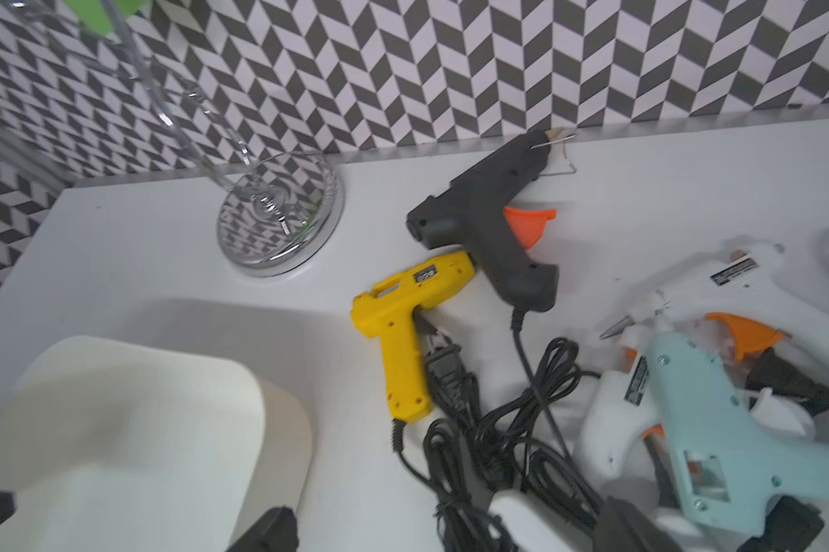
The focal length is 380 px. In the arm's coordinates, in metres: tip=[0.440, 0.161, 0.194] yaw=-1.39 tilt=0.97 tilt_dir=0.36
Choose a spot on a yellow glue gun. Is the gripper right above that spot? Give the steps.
Yellow glue gun: at (430, 282)
Going straight down, the gripper lands at: (488, 515)
Gap right in the image ≈ -0.035 m
Gap up in the image ≈ 0.161 m
Image right, in the arm's axes = (cos(yaw), sin(yaw)) = (cos(-1.39), sin(-1.39)) = (0.180, -0.984)
Image up, in the arm's axes = (-sin(yaw), cos(yaw)) = (0.984, 0.180)
Move = gap right × image right + gap up × image up = -0.035 × (0.180, -0.984) + 0.161 × (0.984, 0.180) = (0.152, 0.063) m
New position = tip + move = (0.440, 0.161) + (0.152, 0.063) = (0.592, 0.224) m
Length of the move = √(0.152² + 0.063²) = 0.165 m
Lined up (within 0.02 m)? 0.165 ≥ 0.02, so no
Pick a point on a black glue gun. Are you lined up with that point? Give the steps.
Black glue gun: at (459, 217)
Going straight down, the gripper lands at: (488, 515)
Gap right in the image ≈ -0.004 m
Gap up in the image ≈ 0.201 m
Image right, in the arm's axes = (cos(yaw), sin(yaw)) = (cos(-1.39), sin(-1.39)) = (0.180, -0.984)
Image up, in the arm's axes = (-sin(yaw), cos(yaw)) = (0.984, 0.180)
Move = gap right × image right + gap up × image up = -0.004 × (0.180, -0.984) + 0.201 × (0.984, 0.180) = (0.197, 0.040) m
New position = tip + move = (0.440, 0.161) + (0.197, 0.040) = (0.637, 0.201) m
Length of the move = √(0.197² + 0.040²) = 0.201 m
Lined up (within 0.02 m)? 0.201 ≥ 0.02, so no
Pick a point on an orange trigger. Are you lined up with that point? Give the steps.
Orange trigger: at (753, 336)
Going straight down, the gripper lands at: (488, 515)
Gap right in the image ≈ 0.175 m
Gap up in the image ≈ 0.097 m
Image right, in the arm's axes = (cos(yaw), sin(yaw)) = (cos(-1.39), sin(-1.39)) = (0.180, -0.984)
Image up, in the arm's axes = (-sin(yaw), cos(yaw)) = (0.984, 0.180)
Move = gap right × image right + gap up × image up = 0.175 × (0.180, -0.984) + 0.097 × (0.984, 0.180) = (0.127, -0.155) m
New position = tip + move = (0.440, 0.161) + (0.127, -0.155) = (0.567, 0.006) m
Length of the move = √(0.127² + (-0.155)²) = 0.200 m
Lined up (within 0.02 m)? 0.200 ≥ 0.02, so no
